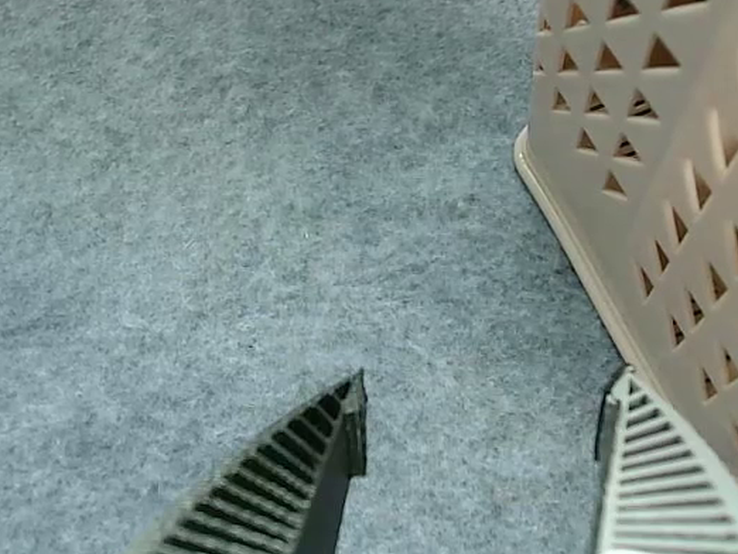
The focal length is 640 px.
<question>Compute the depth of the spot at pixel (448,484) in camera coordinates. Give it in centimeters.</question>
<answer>18.7 centimeters</answer>
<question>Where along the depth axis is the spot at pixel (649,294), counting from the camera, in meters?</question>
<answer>0.168 meters</answer>
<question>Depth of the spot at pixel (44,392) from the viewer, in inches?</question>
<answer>8.7 inches</answer>
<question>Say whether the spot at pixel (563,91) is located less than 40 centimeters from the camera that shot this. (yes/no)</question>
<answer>Yes</answer>
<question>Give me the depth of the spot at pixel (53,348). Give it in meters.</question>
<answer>0.228 meters</answer>
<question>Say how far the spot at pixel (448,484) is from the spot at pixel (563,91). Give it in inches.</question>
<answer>4.6 inches</answer>
